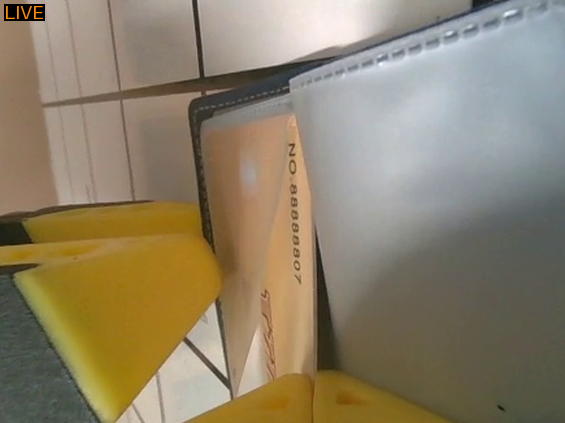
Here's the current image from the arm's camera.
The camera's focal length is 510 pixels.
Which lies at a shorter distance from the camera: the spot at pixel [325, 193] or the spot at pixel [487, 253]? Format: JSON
{"estimate": "spot at pixel [487, 253]"}

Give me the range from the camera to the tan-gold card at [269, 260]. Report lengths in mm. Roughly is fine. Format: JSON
{"estimate_mm": 111}

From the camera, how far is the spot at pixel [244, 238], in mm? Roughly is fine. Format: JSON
{"estimate_mm": 120}

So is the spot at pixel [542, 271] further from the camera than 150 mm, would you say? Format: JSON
{"estimate": false}

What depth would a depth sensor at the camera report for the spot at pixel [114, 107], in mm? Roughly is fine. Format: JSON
{"estimate_mm": 250}

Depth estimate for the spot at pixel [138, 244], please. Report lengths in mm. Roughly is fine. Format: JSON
{"estimate_mm": 112}

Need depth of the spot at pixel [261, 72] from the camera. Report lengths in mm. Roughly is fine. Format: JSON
{"estimate_mm": 121}

